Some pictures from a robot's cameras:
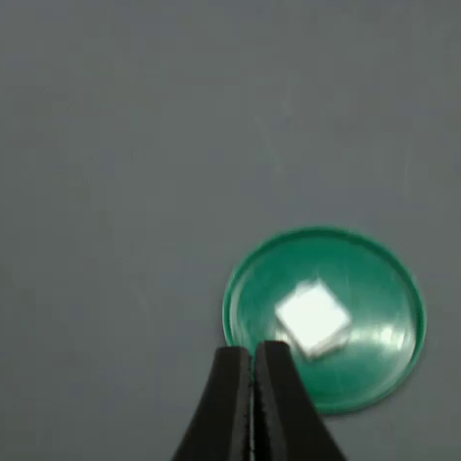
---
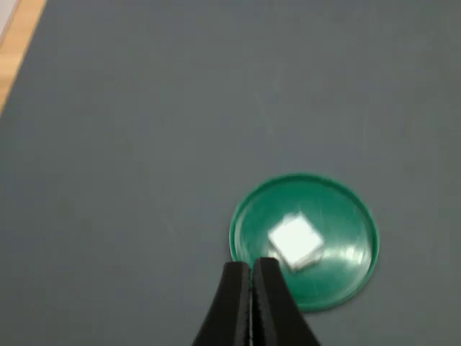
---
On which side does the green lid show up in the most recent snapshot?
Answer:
right
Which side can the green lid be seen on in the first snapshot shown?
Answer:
right
